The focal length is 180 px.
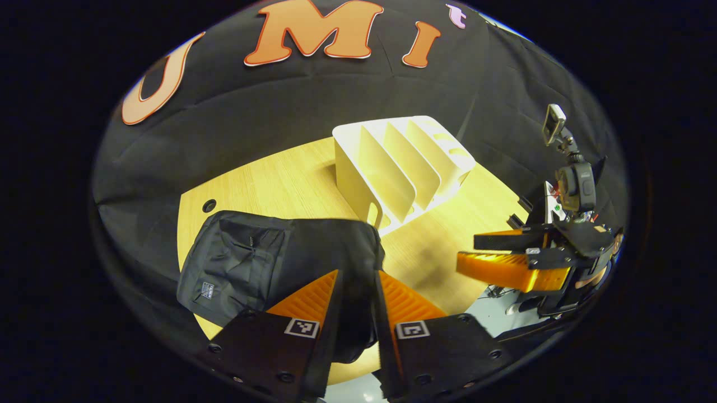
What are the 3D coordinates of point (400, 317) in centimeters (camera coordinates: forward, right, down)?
(7.4, 2.3, 6.7)

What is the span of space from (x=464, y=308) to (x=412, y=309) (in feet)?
1.34

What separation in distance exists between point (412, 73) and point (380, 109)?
0.777 ft

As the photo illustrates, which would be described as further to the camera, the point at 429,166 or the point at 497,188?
the point at 497,188

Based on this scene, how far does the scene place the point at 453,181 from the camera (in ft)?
1.54

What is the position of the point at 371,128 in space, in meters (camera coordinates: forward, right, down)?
(0.442, 0.039, -0.233)

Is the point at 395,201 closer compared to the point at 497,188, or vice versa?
the point at 395,201

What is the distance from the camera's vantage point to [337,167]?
0.46m

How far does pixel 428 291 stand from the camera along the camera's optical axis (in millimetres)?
353

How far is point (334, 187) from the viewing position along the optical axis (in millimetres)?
534

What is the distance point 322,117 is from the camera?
0.57m

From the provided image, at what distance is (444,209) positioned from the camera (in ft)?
1.66

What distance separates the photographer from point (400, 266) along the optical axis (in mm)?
393

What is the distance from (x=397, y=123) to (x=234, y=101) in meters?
0.48

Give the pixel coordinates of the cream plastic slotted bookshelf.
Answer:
[400, 168]

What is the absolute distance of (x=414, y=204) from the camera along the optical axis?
0.51 metres

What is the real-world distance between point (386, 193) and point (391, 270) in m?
0.22

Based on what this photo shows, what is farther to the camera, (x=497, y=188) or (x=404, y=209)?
(x=497, y=188)
